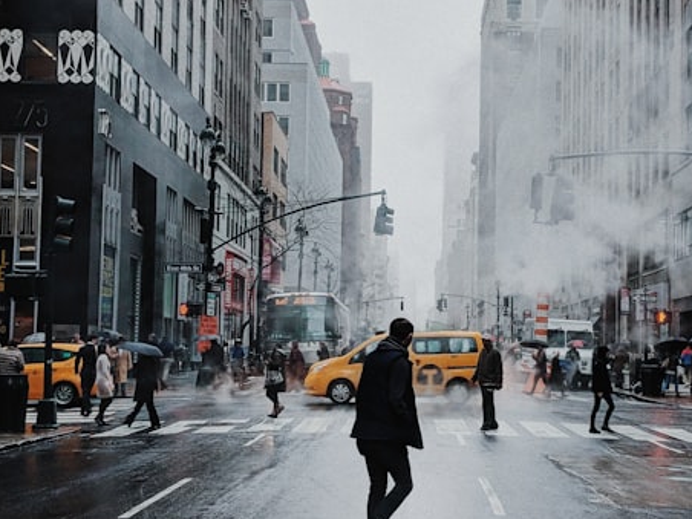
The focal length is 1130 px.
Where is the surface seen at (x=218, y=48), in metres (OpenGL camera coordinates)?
(-6.95, 11.54, -62.23)

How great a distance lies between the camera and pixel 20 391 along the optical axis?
20334 millimetres

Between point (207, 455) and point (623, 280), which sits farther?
point (623, 280)

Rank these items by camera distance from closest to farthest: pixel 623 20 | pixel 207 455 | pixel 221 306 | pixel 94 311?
pixel 207 455 → pixel 94 311 → pixel 221 306 → pixel 623 20

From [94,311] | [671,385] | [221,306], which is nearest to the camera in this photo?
[94,311]

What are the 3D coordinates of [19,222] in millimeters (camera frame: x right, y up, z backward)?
(-10533, 1187, -37097)

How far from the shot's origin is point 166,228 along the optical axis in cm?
4886

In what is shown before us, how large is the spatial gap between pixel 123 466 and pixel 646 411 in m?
18.1

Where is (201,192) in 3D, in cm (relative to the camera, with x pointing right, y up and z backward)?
(-729, 341, -5772)

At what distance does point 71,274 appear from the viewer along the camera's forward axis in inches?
1461

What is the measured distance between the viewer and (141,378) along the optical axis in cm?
2122

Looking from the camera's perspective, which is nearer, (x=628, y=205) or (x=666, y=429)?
(x=666, y=429)

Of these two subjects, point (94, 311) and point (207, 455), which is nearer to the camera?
point (207, 455)

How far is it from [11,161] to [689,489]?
95.8 feet

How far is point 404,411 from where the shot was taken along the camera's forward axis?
855cm

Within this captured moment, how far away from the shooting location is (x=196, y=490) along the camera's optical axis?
40.9ft

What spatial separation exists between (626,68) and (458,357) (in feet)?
134

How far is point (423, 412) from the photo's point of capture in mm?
26449

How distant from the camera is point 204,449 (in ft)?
57.1

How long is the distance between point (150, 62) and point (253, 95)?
31.1 m

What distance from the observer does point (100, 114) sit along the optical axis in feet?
124

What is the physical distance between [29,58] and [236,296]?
106ft

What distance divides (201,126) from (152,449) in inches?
1566
